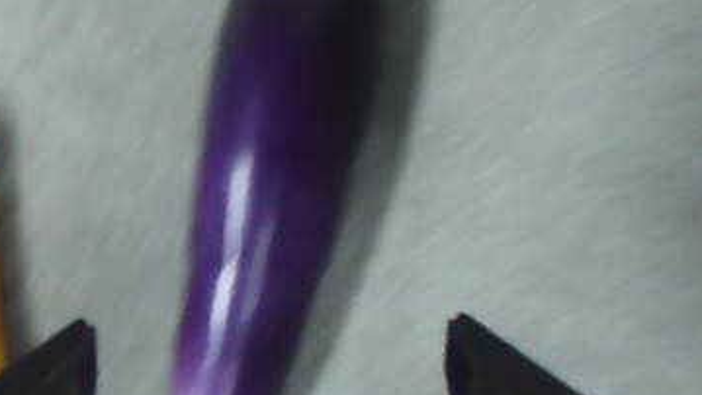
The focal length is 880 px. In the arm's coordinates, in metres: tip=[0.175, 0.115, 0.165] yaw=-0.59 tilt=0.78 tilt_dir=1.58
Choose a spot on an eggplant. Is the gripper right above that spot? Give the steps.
Eggplant: at (296, 63)
Where the gripper would land: (522, 353)
Gap right in the image ≈ -0.048 m
Gap up in the image ≈ 0.079 m
Image right, in the arm's axes = (cos(yaw), sin(yaw)) = (cos(-0.59), sin(-0.59)) = (0.831, -0.556)
Image up, in the arm's axes = (-sin(yaw), cos(yaw)) = (0.556, 0.831)
Move = gap right × image right + gap up × image up = -0.048 × (0.831, -0.556) + 0.079 × (0.556, 0.831) = (0.004, 0.092) m
Target = tip + move = (0.175, 0.115) + (0.004, 0.092) = (0.179, 0.207) m
Distance to move = √(0.004² + 0.092²) = 0.092 m
Lined up (within 0.02 m)? 0.092 ≥ 0.02, so no
